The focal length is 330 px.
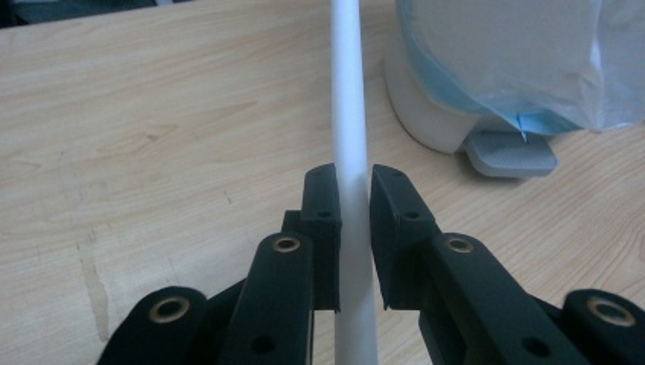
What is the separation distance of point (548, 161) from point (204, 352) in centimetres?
28.5

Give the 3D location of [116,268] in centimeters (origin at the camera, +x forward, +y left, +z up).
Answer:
(20.5, 12.9, -5.3)

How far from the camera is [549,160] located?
258mm

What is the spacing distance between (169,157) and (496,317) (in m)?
0.257

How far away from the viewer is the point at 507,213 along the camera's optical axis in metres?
0.261

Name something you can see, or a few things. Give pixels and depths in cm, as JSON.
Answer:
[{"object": "white rod", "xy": [350, 98], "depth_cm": 12.6}]

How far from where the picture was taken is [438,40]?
0.209 meters

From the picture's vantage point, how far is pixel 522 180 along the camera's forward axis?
28.4 cm

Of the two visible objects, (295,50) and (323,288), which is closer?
(323,288)

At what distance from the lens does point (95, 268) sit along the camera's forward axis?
203 mm

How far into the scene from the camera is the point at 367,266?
0.099 meters

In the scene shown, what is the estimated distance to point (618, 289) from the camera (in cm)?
23.4

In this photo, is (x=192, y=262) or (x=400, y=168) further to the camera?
(x=400, y=168)

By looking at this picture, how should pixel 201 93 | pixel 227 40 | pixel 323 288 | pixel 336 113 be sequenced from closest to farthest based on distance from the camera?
pixel 323 288 < pixel 336 113 < pixel 201 93 < pixel 227 40

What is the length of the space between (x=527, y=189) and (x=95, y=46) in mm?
427

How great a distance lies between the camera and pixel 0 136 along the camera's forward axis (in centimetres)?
25.2

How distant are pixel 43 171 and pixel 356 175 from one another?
24.9cm

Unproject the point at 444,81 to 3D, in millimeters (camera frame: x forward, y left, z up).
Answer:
(226, -84, 70)
